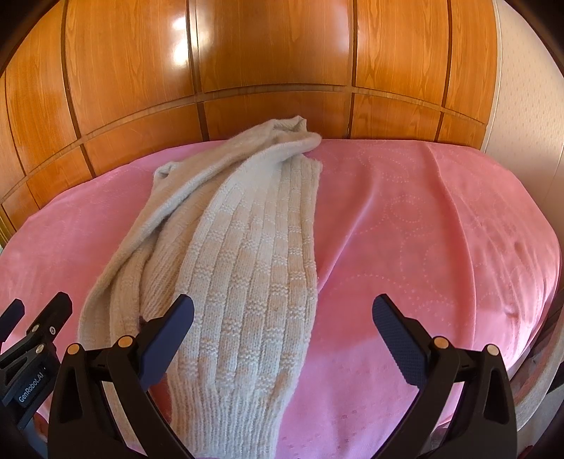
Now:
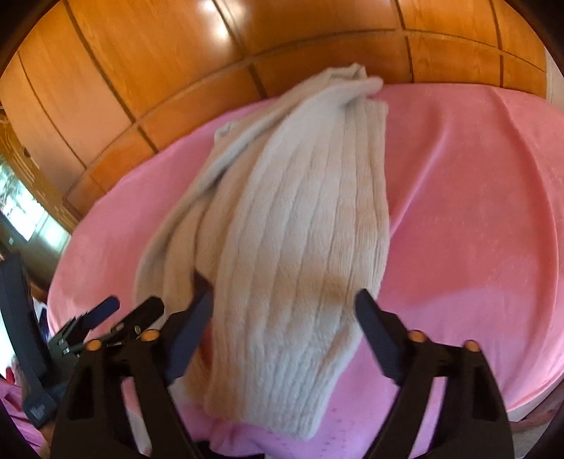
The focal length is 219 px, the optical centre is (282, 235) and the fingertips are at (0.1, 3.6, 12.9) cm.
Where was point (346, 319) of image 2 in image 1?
[285, 364]
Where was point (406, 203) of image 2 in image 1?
[333, 261]
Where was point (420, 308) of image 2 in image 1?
[346, 352]
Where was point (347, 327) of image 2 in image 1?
[286, 371]
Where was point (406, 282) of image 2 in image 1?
[332, 331]
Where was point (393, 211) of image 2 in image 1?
[321, 269]
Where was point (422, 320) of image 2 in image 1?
[348, 362]
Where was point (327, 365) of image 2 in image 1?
[273, 402]
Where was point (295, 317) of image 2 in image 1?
[241, 364]
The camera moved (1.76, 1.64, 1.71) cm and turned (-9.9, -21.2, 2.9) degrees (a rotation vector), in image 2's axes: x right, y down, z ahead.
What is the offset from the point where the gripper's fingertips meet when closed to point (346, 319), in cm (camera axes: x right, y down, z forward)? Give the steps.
In image 1: (285, 364)
Lens distortion: too large to triangulate
Estimated depth ≈ 13.3 cm
Right of the camera ≈ 4.3 cm
Down from the camera ≈ 5.6 cm
From the fingertips = (right, down, depth) - fingertips = (4.3, 5.6, 13.3) - (0.1, 3.6, 12.9) = (4.2, 2.0, 0.4) cm
Between the fingers? no
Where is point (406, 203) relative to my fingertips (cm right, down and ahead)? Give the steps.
In image 1: (333, 261)
Lens distortion: too large to triangulate
Estimated depth ≈ 18.3 cm
Right of the camera ≈ 11.8 cm
Down from the camera ≈ -3.0 cm
From the fingertips = (right, down, depth) - fingertips = (11.8, -3.0, 18.3) - (0.1, 3.6, 12.9) = (11.7, -6.6, 5.4) cm
Between the fingers? no
